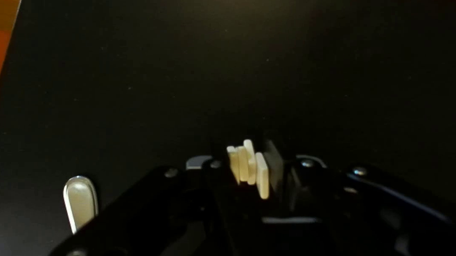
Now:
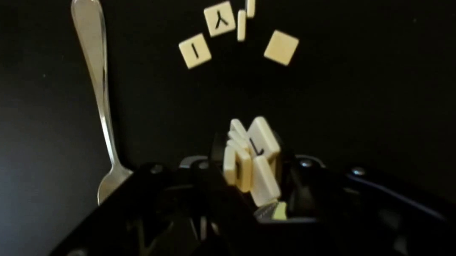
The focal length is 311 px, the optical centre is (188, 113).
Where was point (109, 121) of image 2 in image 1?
out of view
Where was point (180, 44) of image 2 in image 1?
hidden
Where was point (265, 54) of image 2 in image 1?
hidden
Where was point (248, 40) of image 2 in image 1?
hidden
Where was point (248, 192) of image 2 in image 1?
moved
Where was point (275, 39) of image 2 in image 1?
hidden
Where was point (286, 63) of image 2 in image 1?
hidden
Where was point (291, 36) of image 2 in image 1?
hidden
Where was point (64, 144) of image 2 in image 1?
out of view
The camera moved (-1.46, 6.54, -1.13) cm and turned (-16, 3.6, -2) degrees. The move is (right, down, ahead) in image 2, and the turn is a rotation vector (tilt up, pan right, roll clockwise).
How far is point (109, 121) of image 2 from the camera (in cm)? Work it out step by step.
Same point in image 1: out of view, so can't triangulate
Estimated depth ≈ 24.3 cm
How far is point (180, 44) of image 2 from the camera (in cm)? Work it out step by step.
Same point in image 1: hidden, so can't triangulate
Estimated depth ≈ 22.6 cm
